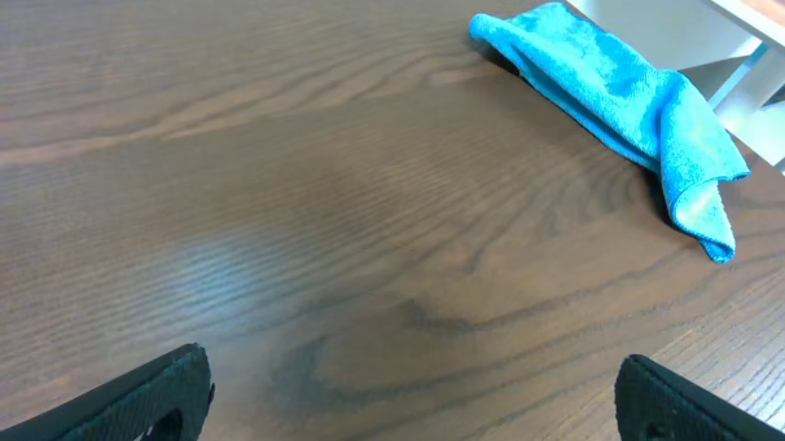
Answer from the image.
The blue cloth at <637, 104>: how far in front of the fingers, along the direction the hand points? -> 31.1 cm
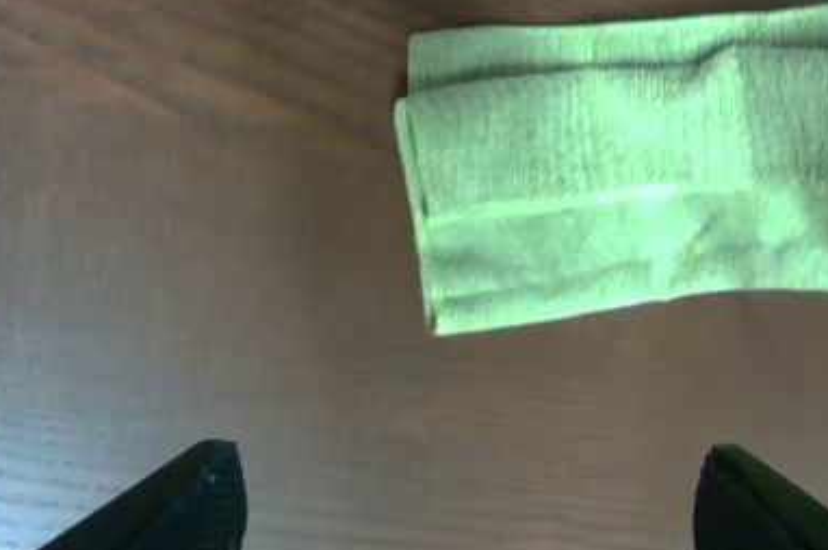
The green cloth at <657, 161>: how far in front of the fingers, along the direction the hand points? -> 21.6 cm
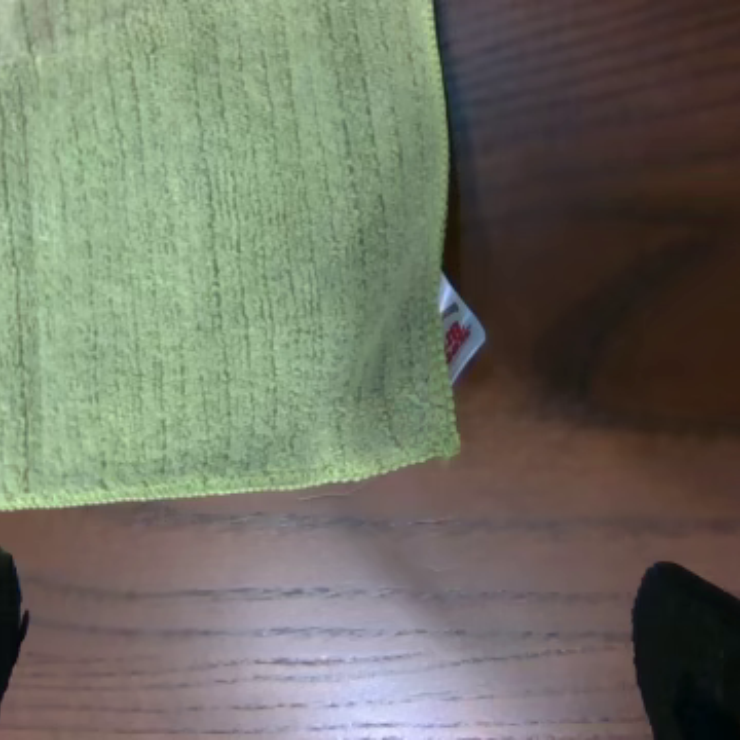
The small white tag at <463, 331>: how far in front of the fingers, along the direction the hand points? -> 9.4 cm
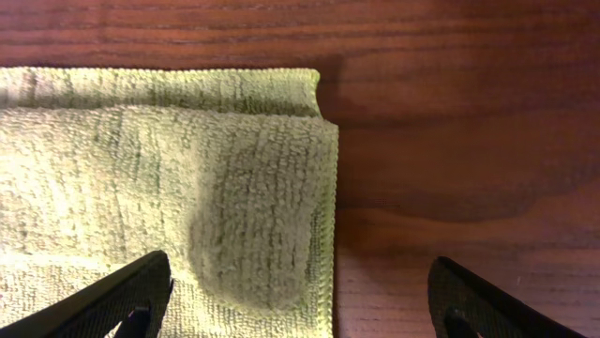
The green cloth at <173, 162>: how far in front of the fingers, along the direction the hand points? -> 2.6 cm
